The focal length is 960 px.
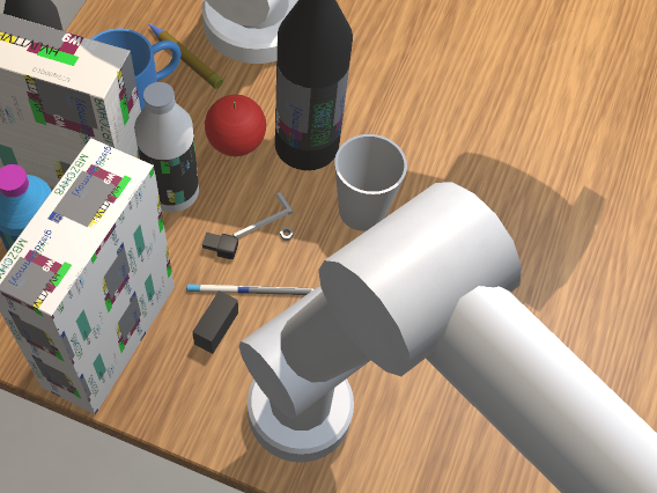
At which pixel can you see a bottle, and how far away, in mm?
(168, 147), 964 mm

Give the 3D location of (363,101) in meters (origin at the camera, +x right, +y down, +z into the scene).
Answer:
(0.042, -0.175, 1.163)

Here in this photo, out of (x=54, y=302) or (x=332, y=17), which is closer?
(x=54, y=302)

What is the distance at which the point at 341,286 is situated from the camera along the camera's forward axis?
548mm

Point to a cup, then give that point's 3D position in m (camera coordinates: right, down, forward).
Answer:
(368, 173), at (0.044, -0.082, 1.069)

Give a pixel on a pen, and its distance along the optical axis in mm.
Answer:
(249, 289), 1021 mm

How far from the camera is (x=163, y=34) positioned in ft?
3.86

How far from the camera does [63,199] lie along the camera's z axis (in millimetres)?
798

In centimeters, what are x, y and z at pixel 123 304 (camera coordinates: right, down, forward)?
(-19.3, 5.5, 89.3)

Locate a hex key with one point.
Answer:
(268,219)

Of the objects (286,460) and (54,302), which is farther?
(286,460)

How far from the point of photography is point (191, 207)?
1.07m

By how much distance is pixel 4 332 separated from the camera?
0.99m

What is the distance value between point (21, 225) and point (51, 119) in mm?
111

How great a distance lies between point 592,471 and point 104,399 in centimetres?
57.0

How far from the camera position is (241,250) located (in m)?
1.05

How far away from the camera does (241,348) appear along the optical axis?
826 mm

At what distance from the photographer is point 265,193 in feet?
3.58

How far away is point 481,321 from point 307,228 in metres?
0.56

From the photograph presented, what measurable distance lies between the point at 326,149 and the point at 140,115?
22.4cm
